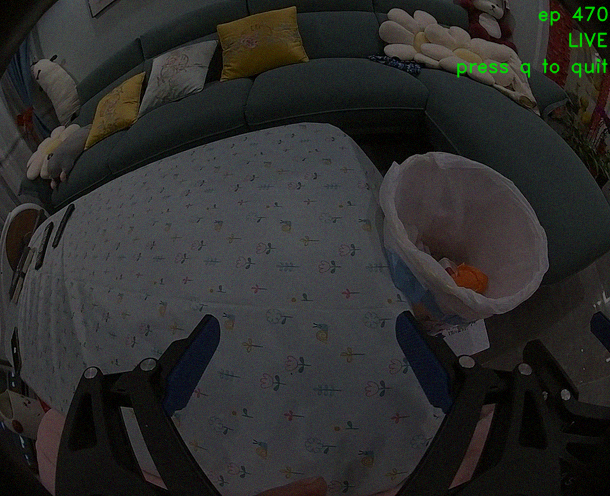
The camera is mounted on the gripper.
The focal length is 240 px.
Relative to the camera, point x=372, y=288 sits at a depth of two hundred thirty-one millimetres.
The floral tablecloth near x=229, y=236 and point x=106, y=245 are two hundred eighty-two millimetres apart.
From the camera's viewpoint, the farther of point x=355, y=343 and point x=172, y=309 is point x=172, y=309.
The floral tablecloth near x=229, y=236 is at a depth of two hundred ninety-three millimetres.
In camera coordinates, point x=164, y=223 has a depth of three hundred twenty-seven millimetres.
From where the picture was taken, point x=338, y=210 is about two hundred ninety-three millimetres away.
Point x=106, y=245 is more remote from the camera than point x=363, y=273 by eighty-four millimetres.
